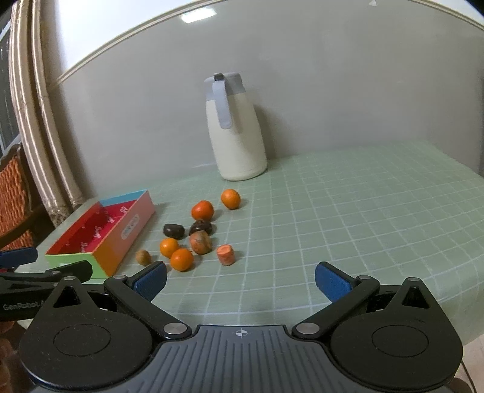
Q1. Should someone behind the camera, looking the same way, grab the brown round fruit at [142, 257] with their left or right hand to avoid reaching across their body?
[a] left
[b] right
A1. a

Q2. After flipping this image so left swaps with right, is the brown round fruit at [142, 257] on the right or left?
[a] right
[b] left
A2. a

